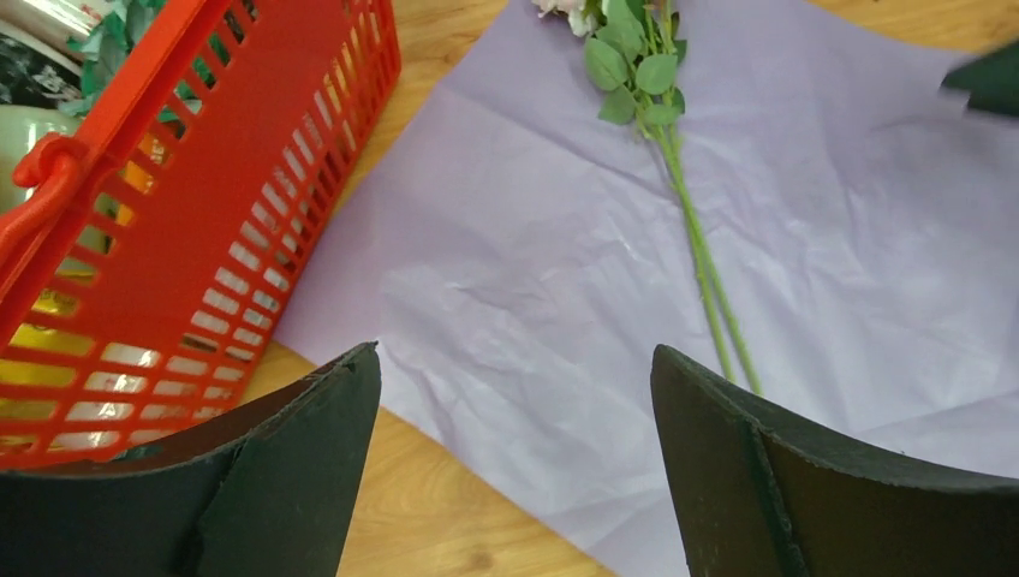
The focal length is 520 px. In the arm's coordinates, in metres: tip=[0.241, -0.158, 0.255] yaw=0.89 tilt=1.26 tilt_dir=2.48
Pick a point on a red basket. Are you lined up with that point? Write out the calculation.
Red basket: at (136, 335)
Going straight down, the gripper lands at: (531, 436)
Offset right in the picture ~ -0.201 m
Offset up in the picture ~ 0.037 m
Picture right, in the arm's axes = (cos(yaw), sin(yaw)) = (cos(0.89), sin(0.89)) = (0.629, 0.777)
Picture up, in the arm's axes = (-sin(yaw), cos(yaw)) = (-0.777, 0.629)
Move = offset right * picture right + offset up * picture up = -0.201 * (0.629, 0.777) + 0.037 * (-0.777, 0.629) = (-0.155, -0.133) m
Target = tip + move = (0.241, -0.158) + (-0.155, -0.133) = (0.086, -0.291) m
Distance to move = sqrt((-0.155)**2 + (-0.133)**2) = 0.204 m
Lined up (within 0.02 m)? 0.204 >= 0.02, so no
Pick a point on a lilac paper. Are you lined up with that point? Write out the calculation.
Lilac paper: at (500, 261)
Going straight down, the gripper lands at: (531, 436)
Offset right in the picture ~ -0.024 m
Offset up in the picture ~ 0.138 m
Picture right, in the arm's axes = (cos(yaw), sin(yaw)) = (cos(0.89), sin(0.89)) = (0.629, 0.777)
Picture up, in the arm's axes = (-sin(yaw), cos(yaw)) = (-0.777, 0.629)
Move = offset right * picture right + offset up * picture up = -0.024 * (0.629, 0.777) + 0.138 * (-0.777, 0.629) = (-0.122, 0.068) m
Target = tip + move = (0.241, -0.158) + (-0.122, 0.068) = (0.119, -0.090) m
Distance to move = sqrt((-0.122)**2 + 0.068**2) = 0.140 m
Lined up (within 0.02 m)? 0.140 >= 0.02, so no
